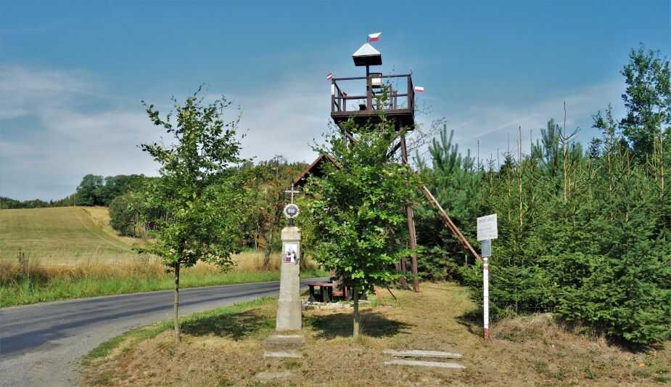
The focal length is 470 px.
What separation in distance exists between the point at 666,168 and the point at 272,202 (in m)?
29.1

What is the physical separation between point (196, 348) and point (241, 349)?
1026mm

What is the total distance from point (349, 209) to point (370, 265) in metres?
1.40

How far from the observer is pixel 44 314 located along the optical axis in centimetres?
1612

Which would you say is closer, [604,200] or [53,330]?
[604,200]

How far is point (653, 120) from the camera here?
3566 centimetres

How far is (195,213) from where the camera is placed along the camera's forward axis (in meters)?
10.3

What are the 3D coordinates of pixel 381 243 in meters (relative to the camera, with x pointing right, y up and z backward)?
(0.97, -1.07, -10.12)

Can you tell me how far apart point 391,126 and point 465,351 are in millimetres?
5188

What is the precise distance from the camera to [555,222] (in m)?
11.5

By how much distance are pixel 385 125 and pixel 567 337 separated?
245 inches

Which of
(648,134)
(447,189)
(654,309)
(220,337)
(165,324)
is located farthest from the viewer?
(648,134)

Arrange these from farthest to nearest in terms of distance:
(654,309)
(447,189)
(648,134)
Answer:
1. (648,134)
2. (447,189)
3. (654,309)

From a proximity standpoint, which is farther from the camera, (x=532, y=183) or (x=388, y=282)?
(x=532, y=183)

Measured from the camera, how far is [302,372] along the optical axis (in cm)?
852

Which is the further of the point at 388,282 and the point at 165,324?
the point at 165,324

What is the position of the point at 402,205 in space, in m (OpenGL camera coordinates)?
(1.61, -0.28, -11.33)

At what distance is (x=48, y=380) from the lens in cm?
868

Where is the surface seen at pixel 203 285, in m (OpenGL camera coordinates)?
(-7.70, -5.37, -27.70)

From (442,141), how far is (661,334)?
15633mm

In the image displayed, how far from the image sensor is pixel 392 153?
40.5ft

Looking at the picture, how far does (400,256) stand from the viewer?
1070cm

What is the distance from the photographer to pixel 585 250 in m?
10.7
